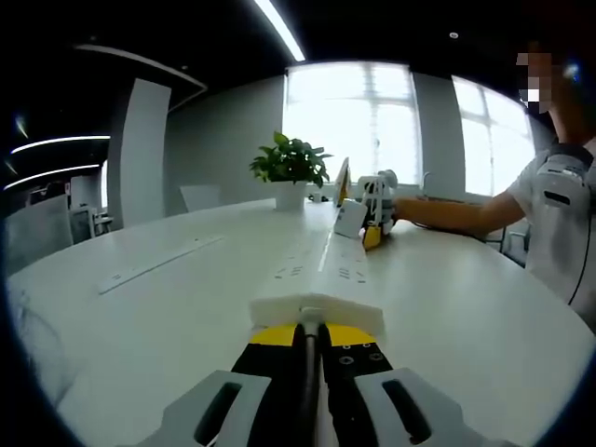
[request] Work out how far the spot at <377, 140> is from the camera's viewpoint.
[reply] The depth is 2123 millimeters.
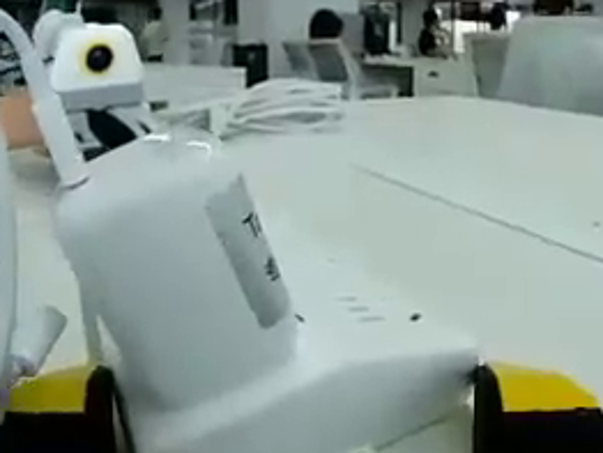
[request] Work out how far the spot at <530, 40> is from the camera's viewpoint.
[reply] The depth is 1024 millimeters.
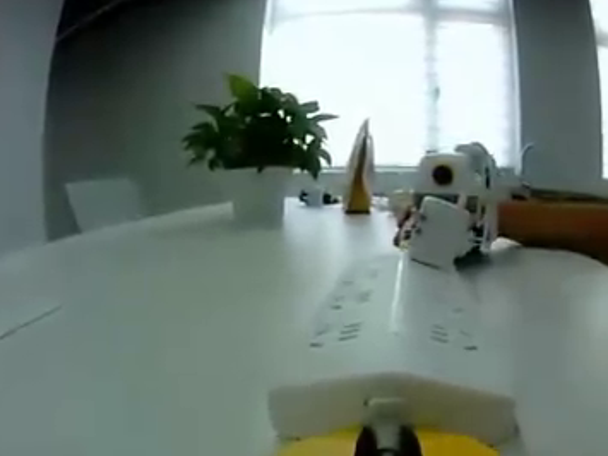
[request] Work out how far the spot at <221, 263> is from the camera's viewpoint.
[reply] The depth is 454 millimeters.
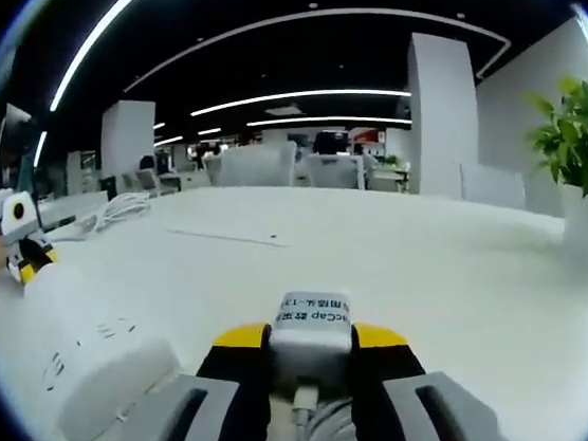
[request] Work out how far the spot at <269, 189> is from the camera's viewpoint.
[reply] The depth is 830 millimeters.
